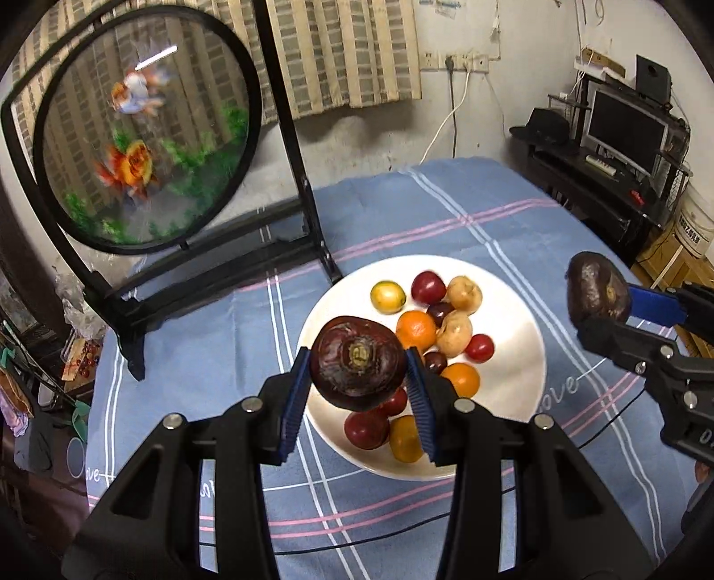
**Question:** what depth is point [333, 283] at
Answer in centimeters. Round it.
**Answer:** 36 cm.

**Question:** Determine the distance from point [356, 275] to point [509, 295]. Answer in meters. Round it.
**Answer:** Close to 0.19 m.

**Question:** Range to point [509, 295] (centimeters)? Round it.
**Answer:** Roughly 28 cm from the viewpoint.

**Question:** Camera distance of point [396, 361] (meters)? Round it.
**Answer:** It's roughly 0.11 m from the lens.

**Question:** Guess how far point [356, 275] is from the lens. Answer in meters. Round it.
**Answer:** Depth: 0.33 m.

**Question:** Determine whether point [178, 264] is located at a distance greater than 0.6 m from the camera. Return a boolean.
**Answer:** false

